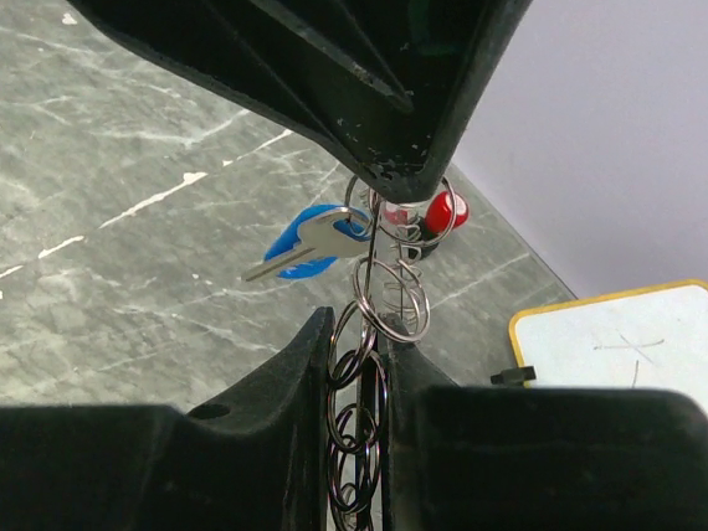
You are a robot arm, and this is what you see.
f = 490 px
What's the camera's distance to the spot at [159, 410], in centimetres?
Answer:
Around 3.5 centimetres.
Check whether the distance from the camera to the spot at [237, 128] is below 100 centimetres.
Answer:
Yes.
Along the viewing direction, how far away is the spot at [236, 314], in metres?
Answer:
The spot at [236, 314] sits about 0.379 metres away.
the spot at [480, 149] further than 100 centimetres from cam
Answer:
No.
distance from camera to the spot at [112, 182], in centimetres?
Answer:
About 38.0 centimetres.
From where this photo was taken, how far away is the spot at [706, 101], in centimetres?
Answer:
Somewhere near 43.1 centimetres.
